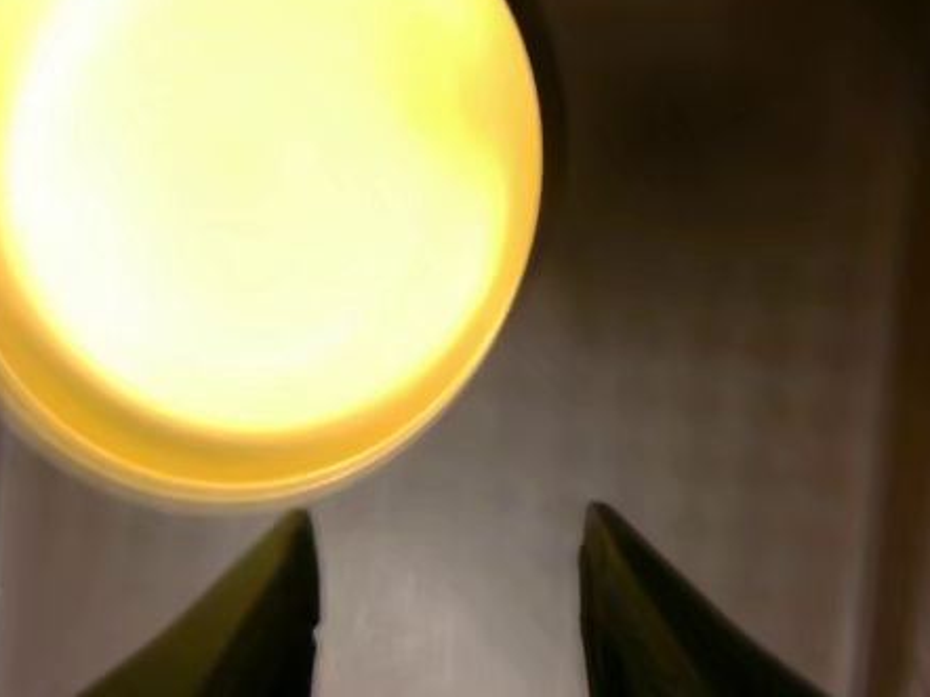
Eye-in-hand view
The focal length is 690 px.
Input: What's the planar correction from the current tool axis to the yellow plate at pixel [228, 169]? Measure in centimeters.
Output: It's 6.3 cm to the left and 2.6 cm up.
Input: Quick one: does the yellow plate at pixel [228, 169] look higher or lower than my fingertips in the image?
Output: In the image, the yellow plate at pixel [228, 169] appears higher than the fingertips.
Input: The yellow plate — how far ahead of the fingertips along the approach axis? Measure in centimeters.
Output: That'd be 13.2 cm.
